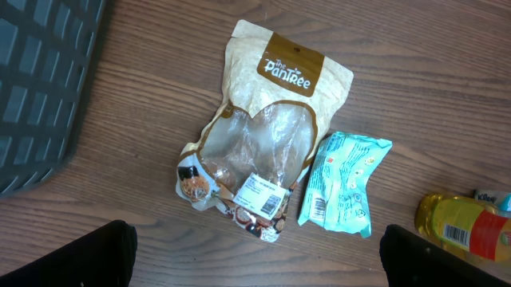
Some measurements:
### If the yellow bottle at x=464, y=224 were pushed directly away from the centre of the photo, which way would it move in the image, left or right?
right

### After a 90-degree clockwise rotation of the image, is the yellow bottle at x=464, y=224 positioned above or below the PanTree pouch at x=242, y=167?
below

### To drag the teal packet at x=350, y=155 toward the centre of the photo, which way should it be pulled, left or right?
left

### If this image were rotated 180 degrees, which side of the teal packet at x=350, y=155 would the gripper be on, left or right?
right

